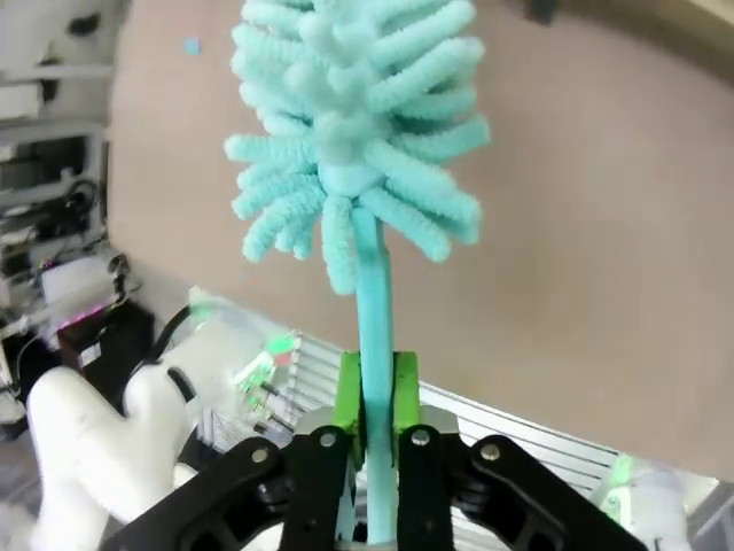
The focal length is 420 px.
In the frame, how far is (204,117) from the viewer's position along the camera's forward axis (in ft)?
1.544

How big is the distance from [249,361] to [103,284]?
1.823m

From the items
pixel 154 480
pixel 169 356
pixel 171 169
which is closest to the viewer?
pixel 154 480

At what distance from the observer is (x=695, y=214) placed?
0.987 ft

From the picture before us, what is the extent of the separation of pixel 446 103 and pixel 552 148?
294mm

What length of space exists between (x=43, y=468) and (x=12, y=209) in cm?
166.5

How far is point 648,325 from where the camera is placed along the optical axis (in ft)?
1.156

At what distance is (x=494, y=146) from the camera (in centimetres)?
36.1

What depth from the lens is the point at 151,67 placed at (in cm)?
47.9

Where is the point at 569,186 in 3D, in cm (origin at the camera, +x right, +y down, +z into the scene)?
(18.7, -9.0, 34.6)

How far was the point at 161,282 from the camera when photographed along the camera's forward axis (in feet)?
6.347

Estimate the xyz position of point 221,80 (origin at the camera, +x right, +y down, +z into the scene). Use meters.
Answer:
(-0.178, -0.249, 0.446)

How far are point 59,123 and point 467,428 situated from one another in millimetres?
2096

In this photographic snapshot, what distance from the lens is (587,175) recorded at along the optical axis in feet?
1.101

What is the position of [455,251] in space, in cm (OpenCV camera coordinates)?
(8.9, -3.2, 40.9)

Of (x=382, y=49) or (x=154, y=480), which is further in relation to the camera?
(x=154, y=480)

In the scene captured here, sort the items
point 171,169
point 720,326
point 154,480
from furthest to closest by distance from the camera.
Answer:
point 171,169 → point 154,480 → point 720,326

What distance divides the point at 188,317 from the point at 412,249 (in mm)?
541

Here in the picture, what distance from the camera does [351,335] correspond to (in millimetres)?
488

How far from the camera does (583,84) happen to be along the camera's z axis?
309 millimetres

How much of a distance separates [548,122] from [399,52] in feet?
1.002

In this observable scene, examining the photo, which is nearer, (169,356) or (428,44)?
(428,44)

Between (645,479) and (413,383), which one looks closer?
(413,383)
